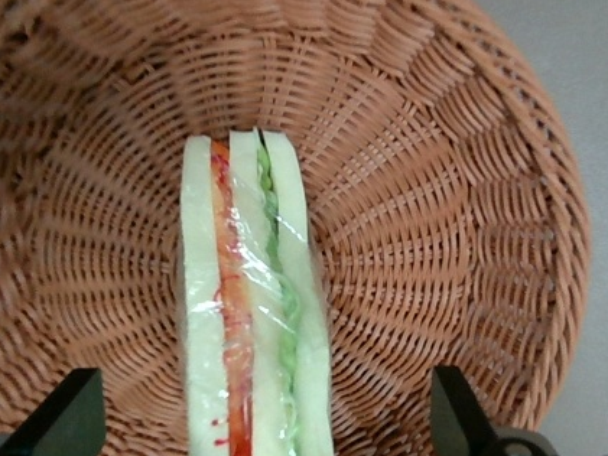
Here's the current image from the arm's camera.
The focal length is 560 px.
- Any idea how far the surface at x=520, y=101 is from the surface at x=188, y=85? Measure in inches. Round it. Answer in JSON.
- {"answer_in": 6}
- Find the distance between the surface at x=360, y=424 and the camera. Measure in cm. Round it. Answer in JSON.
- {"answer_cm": 30}
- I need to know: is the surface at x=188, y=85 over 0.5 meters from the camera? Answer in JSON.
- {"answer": false}
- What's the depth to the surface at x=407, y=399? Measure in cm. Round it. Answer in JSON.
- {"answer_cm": 30}
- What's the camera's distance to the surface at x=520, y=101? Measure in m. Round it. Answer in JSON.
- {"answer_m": 0.21}
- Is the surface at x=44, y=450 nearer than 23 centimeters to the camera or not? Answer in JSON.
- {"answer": true}
